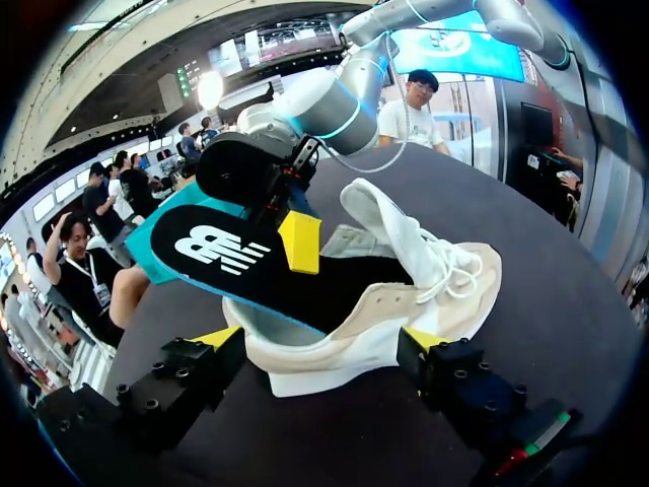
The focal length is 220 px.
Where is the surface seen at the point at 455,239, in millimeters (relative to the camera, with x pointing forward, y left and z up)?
(297, -213, 13)

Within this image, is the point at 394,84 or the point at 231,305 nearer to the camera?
the point at 231,305

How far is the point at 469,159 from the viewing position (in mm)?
1511

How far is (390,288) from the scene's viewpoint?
128 millimetres

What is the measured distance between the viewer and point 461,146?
154.6 cm

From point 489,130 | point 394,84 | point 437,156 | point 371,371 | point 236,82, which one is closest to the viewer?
point 371,371

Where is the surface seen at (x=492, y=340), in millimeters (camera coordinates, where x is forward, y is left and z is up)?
(160, -181, -98)

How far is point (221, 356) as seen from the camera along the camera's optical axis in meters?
0.076

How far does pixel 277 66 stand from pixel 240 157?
22.705ft

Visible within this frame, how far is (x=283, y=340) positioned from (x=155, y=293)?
43.7 centimetres

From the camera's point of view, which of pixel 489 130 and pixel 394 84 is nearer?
pixel 489 130

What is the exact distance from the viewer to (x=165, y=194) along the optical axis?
2355 mm

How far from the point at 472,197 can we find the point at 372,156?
47.2 cm

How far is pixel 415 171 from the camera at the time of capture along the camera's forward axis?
55.1 centimetres

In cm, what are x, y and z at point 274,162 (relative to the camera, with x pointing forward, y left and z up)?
(18.7, 4.5, 8.0)

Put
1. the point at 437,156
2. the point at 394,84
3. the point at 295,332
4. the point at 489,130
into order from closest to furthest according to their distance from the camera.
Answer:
1. the point at 295,332
2. the point at 437,156
3. the point at 489,130
4. the point at 394,84

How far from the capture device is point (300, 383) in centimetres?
17.0

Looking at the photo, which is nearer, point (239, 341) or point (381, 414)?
point (239, 341)

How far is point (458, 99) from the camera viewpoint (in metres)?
2.308

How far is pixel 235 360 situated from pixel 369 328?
87 mm

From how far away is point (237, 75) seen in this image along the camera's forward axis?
4445 millimetres

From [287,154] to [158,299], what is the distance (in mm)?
423

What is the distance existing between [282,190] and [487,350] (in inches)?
10.18
